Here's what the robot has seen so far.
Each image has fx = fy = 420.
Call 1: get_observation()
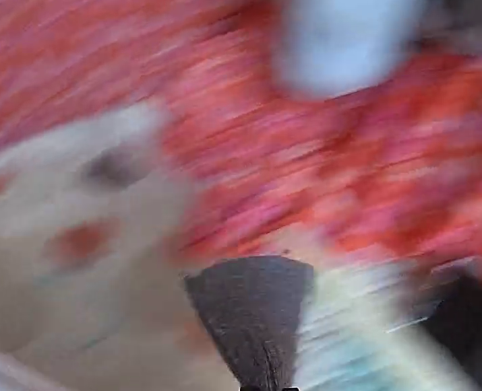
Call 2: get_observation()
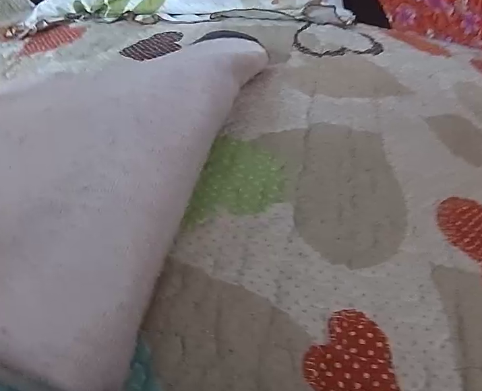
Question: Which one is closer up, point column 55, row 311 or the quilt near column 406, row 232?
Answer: Point column 55, row 311.

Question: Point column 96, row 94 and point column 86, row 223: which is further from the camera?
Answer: Point column 96, row 94.

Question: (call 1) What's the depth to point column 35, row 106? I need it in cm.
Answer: 51.8 centimetres.

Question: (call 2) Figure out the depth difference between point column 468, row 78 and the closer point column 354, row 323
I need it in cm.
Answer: 23.0 centimetres.

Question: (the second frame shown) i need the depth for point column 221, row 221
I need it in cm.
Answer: 20.8 centimetres.

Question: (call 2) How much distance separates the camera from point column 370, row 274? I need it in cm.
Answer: 18.5 centimetres.

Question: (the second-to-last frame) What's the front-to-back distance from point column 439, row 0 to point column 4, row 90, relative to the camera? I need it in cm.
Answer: 22.6 centimetres.

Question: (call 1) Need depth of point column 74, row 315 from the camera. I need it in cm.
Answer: 29.7 centimetres.

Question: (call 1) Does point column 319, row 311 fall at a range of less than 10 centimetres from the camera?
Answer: No.

